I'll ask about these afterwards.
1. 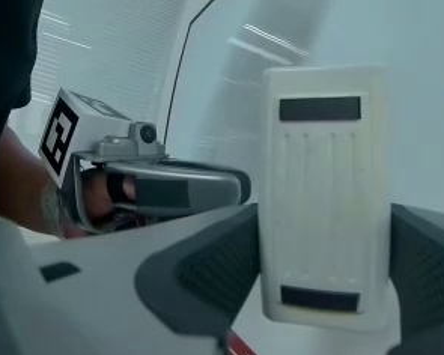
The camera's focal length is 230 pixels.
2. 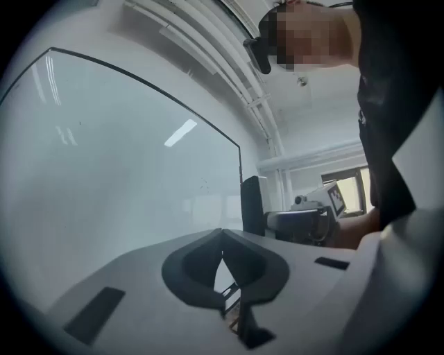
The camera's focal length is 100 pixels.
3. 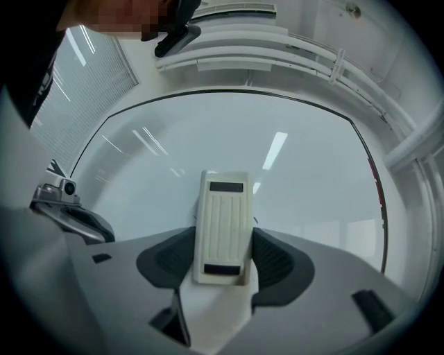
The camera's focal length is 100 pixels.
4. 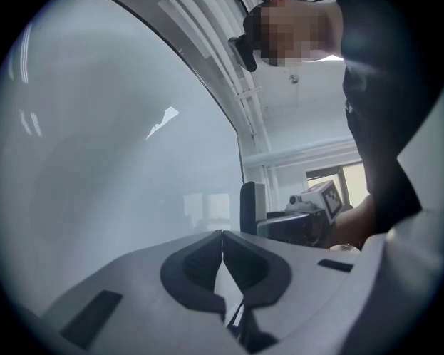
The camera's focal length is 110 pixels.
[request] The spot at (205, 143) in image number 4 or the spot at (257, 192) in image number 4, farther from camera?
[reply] The spot at (205, 143) in image number 4 is more distant.
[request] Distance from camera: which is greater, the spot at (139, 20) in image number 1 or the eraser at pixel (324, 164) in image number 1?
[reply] The farther one is the spot at (139, 20) in image number 1.
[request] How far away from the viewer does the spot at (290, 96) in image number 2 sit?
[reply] The depth is 60.0 inches.
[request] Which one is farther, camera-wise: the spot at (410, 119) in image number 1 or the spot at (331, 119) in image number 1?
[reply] I'd go with the spot at (410, 119) in image number 1.
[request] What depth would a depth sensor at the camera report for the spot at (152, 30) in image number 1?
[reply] 45.0 inches from the camera.
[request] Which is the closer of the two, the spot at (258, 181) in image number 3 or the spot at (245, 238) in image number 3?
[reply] That's the spot at (245, 238) in image number 3.
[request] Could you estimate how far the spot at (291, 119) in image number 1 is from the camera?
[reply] About 3.4 inches.
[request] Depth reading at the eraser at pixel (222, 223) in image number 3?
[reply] 3.3 inches from the camera.
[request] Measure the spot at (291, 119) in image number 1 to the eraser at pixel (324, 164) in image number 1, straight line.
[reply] My estimate is 0.9 inches.
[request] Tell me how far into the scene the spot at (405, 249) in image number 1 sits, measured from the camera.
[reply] 2.6 inches, roughly.
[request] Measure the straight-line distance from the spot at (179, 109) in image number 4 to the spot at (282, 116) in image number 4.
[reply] About 101.1 inches.
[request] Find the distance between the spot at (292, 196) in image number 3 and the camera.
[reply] It's roughly 4.9 inches from the lens.
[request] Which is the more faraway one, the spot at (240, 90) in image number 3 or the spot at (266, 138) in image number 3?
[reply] Looks like the spot at (240, 90) in image number 3.
